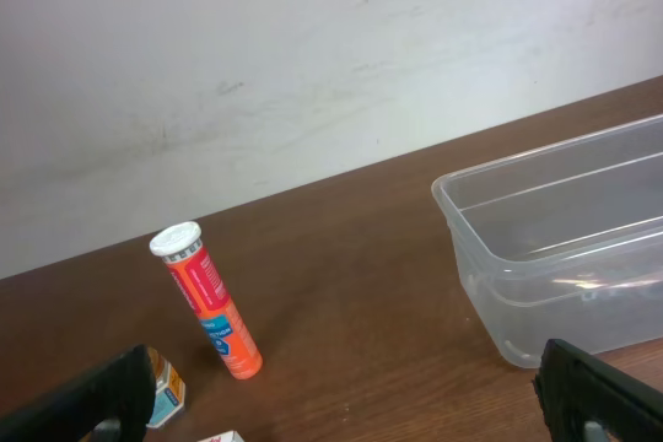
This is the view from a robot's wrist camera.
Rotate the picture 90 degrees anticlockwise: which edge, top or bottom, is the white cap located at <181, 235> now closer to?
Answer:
bottom
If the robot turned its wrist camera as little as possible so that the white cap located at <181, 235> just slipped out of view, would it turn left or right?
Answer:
right
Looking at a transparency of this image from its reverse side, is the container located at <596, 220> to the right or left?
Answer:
left
